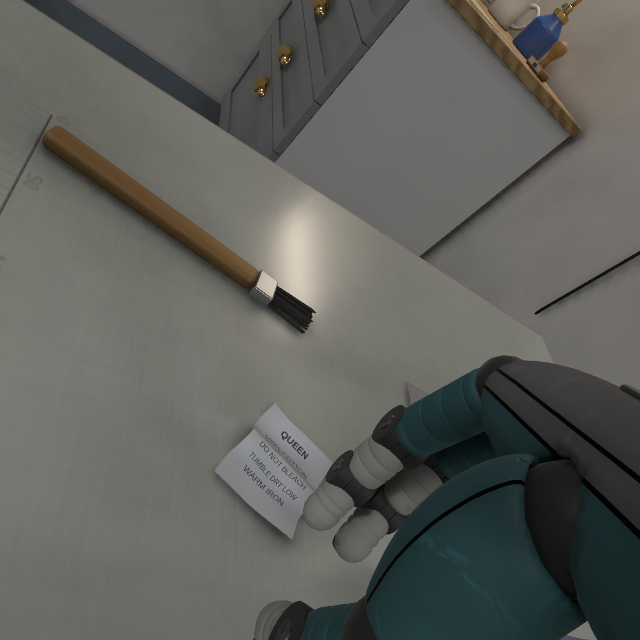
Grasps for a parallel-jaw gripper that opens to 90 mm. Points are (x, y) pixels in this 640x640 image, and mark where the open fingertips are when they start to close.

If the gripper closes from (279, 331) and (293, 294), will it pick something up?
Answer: No

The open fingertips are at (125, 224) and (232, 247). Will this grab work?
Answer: No

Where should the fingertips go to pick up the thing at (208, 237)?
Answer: [[178, 260], [201, 225]]

